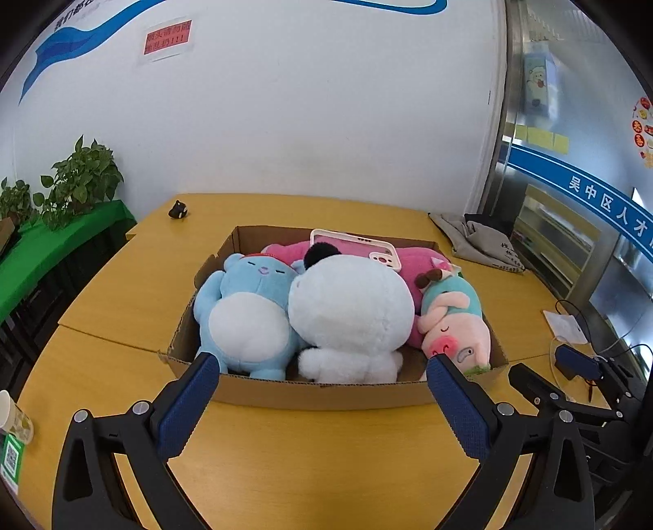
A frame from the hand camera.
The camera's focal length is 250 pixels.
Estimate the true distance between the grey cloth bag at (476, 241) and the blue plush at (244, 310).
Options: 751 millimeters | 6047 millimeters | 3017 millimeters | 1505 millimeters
751 millimeters
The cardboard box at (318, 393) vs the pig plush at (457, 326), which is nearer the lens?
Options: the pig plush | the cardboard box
the cardboard box
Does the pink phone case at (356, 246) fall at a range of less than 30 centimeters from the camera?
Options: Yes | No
No
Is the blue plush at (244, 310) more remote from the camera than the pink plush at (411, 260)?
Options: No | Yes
No
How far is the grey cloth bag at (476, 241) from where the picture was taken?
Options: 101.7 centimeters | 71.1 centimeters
71.1 centimeters
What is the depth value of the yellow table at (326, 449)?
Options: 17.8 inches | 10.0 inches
10.0 inches
